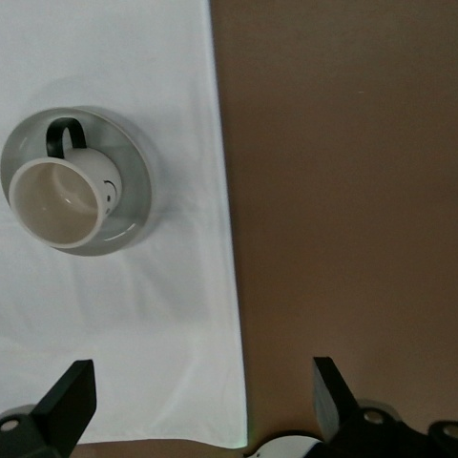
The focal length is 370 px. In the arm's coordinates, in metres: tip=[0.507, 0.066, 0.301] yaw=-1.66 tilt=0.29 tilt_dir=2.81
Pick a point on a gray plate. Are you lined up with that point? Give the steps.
Gray plate: at (26, 145)
Going straight down, the gripper lands at: (234, 182)
Gap right in the image ~ -0.241 m
Gap up in the image ~ 0.047 m
Image right, in the arm's axes = (cos(yaw), sin(yaw)) = (cos(-1.66), sin(-1.66)) = (-0.089, -0.996)
Image up, in the arm's axes = (-sin(yaw), cos(yaw)) = (0.996, -0.089)
Move = gap right * image right + gap up * image up = -0.241 * (-0.089, -0.996) + 0.047 * (0.996, -0.089) = (0.068, 0.236) m
New position = tip + move = (0.507, 0.066) + (0.068, 0.236) = (0.575, 0.302) m
Length of the move = sqrt(0.068**2 + 0.236**2) = 0.246 m
Lined up (within 0.02 m)? 0.246 >= 0.02, so no
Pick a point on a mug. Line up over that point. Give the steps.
Mug: at (64, 193)
Going straight down, the gripper lands at: (234, 182)
Gap right in the image ~ -0.211 m
Gap up in the image ~ -0.014 m
Image right, in the arm's axes = (cos(yaw), sin(yaw)) = (cos(-1.66), sin(-1.66)) = (-0.089, -0.996)
Image up, in the arm's axes = (-sin(yaw), cos(yaw)) = (0.996, -0.089)
Move = gap right * image right + gap up * image up = -0.211 * (-0.089, -0.996) + (-0.014) * (0.996, -0.089) = (0.005, 0.211) m
New position = tip + move = (0.507, 0.066) + (0.005, 0.211) = (0.512, 0.277) m
Length of the move = sqrt(0.005**2 + 0.211**2) = 0.211 m
Lined up before the move (within 0.02 m)? 0.211 >= 0.02, so no
